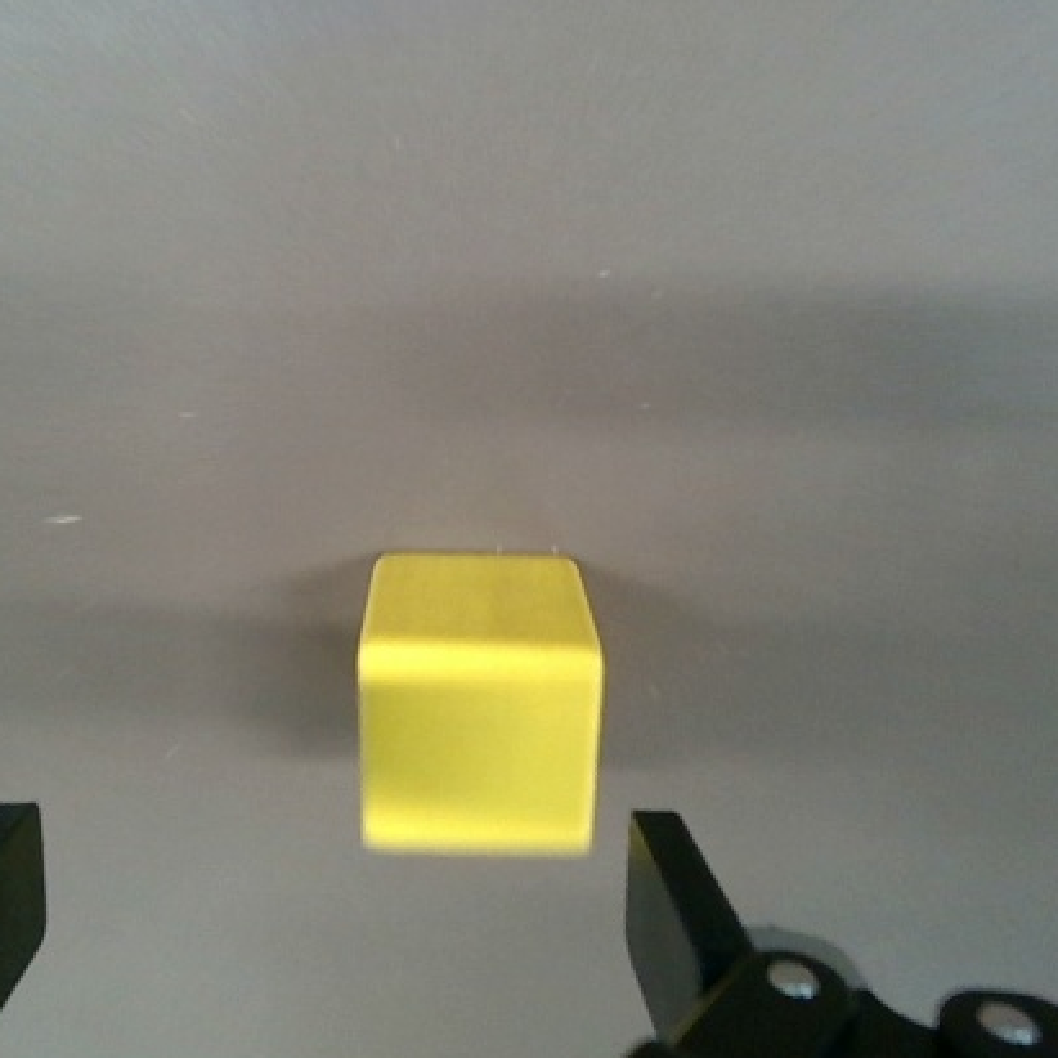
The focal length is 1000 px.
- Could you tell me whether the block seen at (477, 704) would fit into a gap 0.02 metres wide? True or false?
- False
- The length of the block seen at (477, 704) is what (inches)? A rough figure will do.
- 3 inches, roughly.
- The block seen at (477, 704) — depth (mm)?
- It's 197 millimetres away.
